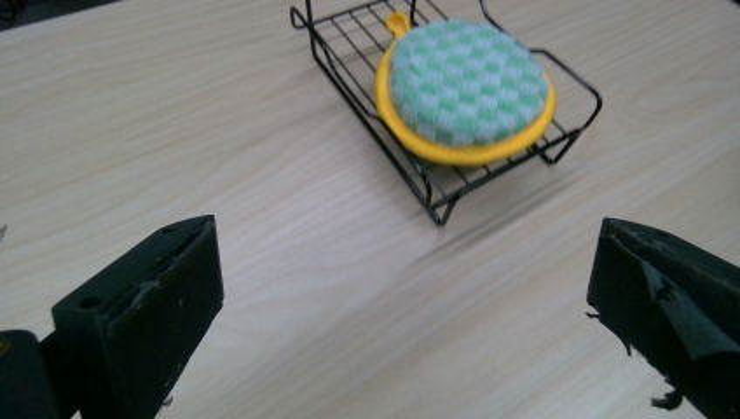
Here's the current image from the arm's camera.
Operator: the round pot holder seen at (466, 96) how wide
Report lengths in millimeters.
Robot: Best guess: 116 millimetres.
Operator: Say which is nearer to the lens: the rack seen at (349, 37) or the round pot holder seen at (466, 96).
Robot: I'd say the round pot holder.
